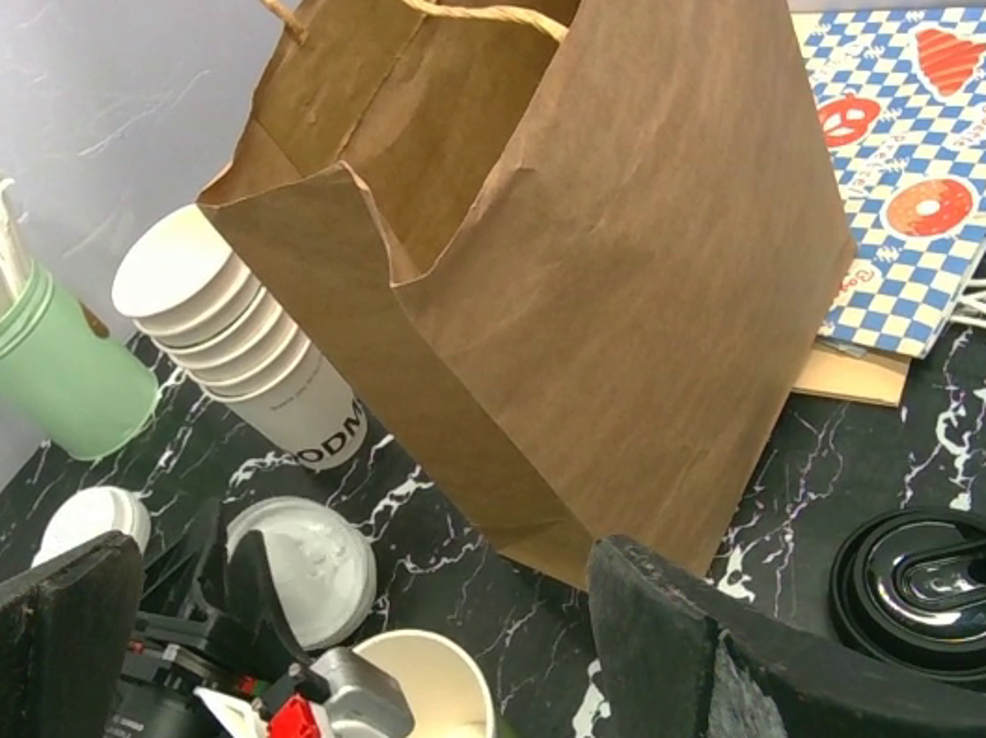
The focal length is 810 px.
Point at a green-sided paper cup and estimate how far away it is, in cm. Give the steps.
Location: (66, 373)
Opposite edges: (0, 321), (124, 442)
Size in pixels = √((124 − 0)² + (442 − 321)²) = 173 px
Real size ≈ 14.8 cm
Distance = focal length × real size / size in pixels = 810 × 14.8 / 173 = 69.3 cm
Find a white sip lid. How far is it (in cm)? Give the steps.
Location: (319, 550)
Opposite edges: (265, 501), (359, 625)
Size in pixels = √((359 − 265)² + (625 − 501)²) = 156 px
Real size ≈ 9.9 cm
Distance = focal length × real size / size in pixels = 810 × 9.9 / 156 = 51.4 cm
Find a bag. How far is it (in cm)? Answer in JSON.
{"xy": [534, 215], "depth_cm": 22.2}
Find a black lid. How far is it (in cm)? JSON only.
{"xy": [944, 610], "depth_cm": 36.0}
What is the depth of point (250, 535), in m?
0.436
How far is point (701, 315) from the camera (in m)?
0.316
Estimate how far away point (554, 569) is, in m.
0.471
